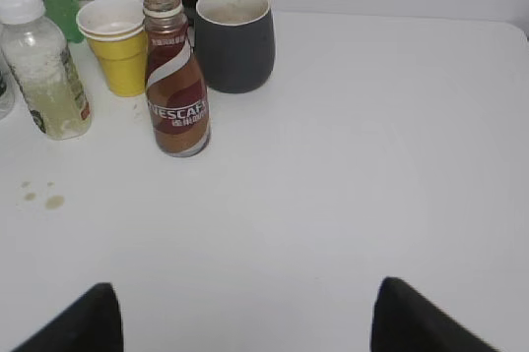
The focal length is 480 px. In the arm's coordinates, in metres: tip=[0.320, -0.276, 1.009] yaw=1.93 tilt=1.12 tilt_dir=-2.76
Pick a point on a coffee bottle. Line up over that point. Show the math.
Coffee bottle: pixel (175, 93)
Spot straight below the gripper: below the image
Gap right in the image ≈ -0.065 m
Gap up in the image ≈ 0.293 m
Image right, in the arm's axes = (cos(yaw), sin(yaw)) = (cos(1.93), sin(1.93)) = (-0.352, 0.936)
Image up, in the arm's axes = (-sin(yaw), cos(yaw)) = (-0.936, -0.352)
Move = gap right × image right + gap up × image up = -0.065 × (-0.352, 0.936) + 0.293 × (-0.936, -0.352) = (-0.251, -0.164) m
Goal = tip + move = (0.320, -0.276) + (-0.251, -0.164) = (0.069, -0.440) m
Length of the move = √((-0.251)² + (-0.164)²) = 0.300 m
Lined up to begin with (within 0.02 m)? 0.300 ≥ 0.02, so no
